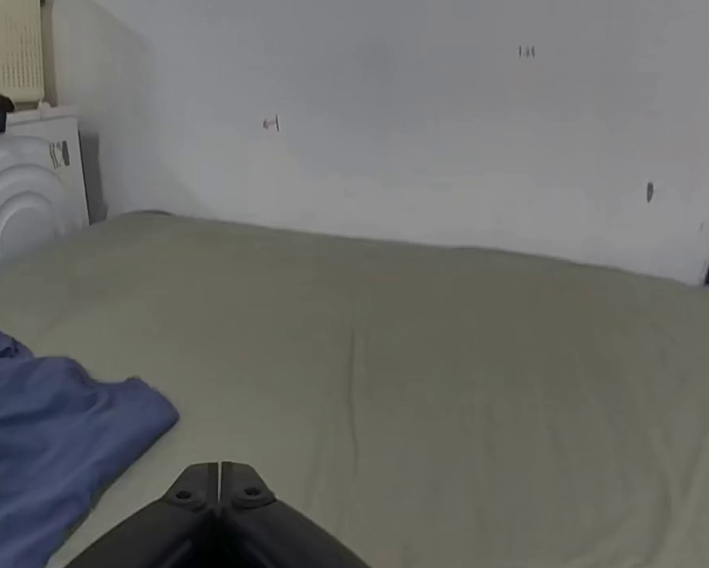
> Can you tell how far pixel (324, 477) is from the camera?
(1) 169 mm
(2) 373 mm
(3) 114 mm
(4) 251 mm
2
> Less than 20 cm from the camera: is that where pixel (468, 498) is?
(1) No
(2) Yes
1
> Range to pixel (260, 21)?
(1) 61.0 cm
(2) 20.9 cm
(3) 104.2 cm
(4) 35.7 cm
3
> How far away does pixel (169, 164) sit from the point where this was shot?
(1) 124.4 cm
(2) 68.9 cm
1
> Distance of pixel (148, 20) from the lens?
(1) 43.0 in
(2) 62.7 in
1
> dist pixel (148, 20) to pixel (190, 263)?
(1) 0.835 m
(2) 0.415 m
1
